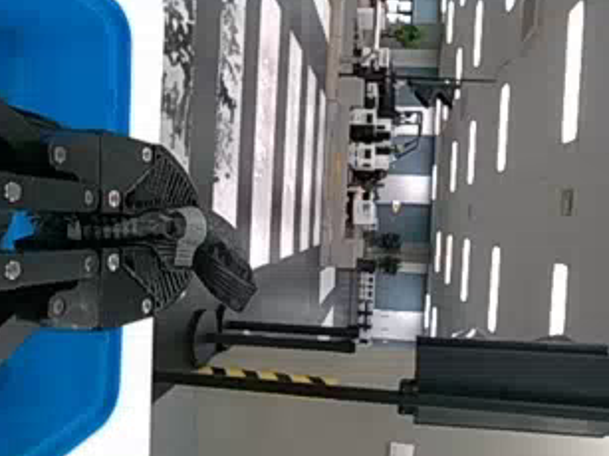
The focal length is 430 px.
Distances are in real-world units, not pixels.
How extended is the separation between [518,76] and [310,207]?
11.046 feet

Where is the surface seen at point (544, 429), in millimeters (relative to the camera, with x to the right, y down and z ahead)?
(886, 746, 1513)

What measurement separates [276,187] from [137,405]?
3.48 meters

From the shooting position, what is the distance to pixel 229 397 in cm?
238.8

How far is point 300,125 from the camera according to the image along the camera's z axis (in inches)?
185.67

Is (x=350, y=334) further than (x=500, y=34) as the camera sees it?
No

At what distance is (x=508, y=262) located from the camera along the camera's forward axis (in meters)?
5.59

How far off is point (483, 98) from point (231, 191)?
6175 mm

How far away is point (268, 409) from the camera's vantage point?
7.707 ft

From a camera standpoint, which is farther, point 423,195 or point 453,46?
point 423,195

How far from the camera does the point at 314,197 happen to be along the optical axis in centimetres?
589.7

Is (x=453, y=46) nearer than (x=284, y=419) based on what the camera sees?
No

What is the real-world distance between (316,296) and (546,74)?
13.498 ft

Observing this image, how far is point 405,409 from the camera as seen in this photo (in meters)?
1.51

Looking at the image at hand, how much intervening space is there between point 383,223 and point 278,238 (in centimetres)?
640.2

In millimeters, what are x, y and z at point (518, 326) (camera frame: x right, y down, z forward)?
(2583, 1187, 4987)

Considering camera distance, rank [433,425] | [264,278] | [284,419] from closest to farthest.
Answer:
[433,425] < [284,419] < [264,278]

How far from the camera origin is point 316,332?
95.68 inches

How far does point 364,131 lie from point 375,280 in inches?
134.40

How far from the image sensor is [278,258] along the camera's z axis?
13.512ft

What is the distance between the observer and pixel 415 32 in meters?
9.21

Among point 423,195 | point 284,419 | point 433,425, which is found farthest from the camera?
point 423,195

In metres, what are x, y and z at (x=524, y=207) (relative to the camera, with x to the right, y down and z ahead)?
(2.690, -0.255, 5.060)
